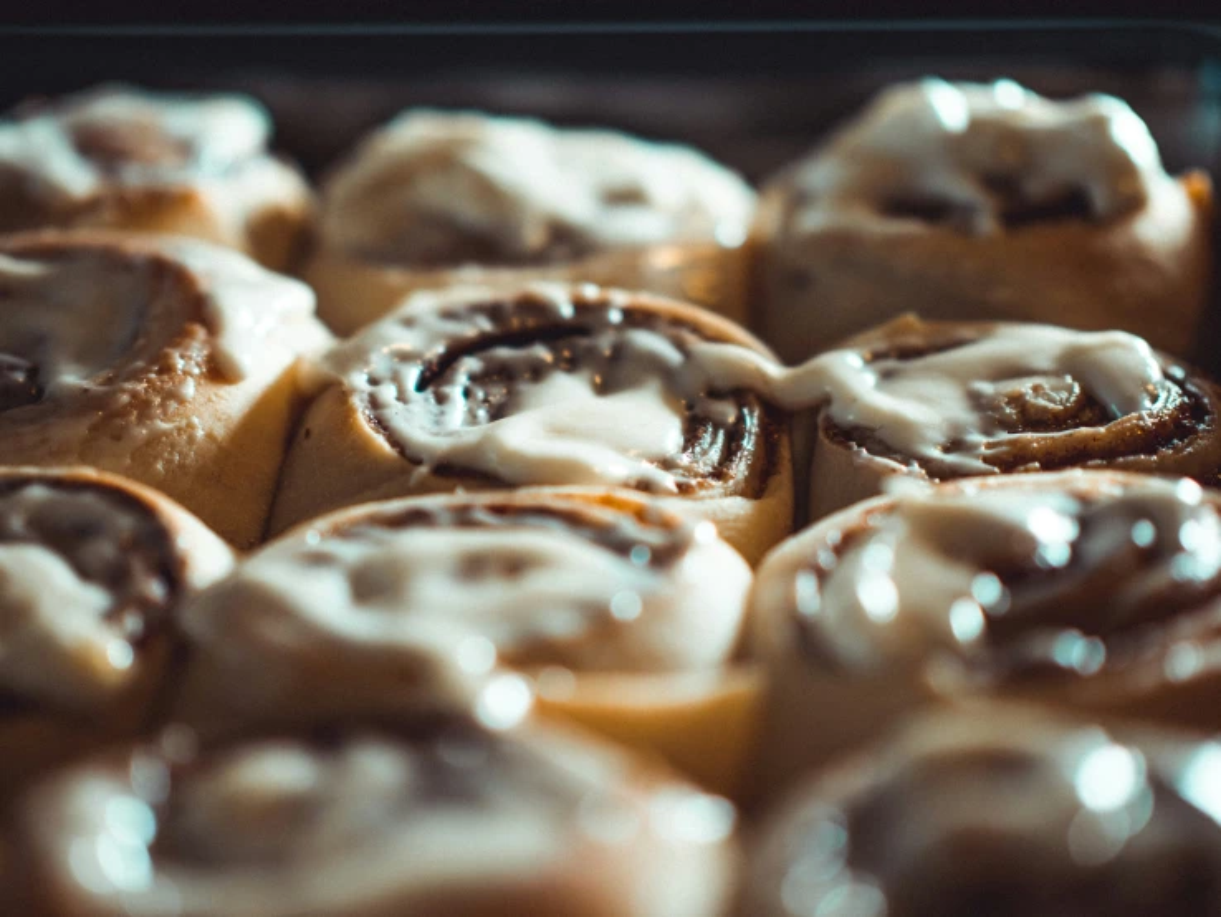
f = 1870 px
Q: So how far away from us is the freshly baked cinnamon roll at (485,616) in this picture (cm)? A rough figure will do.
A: 22
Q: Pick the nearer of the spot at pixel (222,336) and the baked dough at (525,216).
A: spot at pixel (222,336)
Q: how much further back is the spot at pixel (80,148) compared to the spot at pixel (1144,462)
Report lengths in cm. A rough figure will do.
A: 9
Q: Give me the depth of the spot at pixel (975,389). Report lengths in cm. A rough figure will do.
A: 28
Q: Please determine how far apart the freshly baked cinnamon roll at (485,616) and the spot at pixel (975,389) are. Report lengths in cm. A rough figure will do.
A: 9
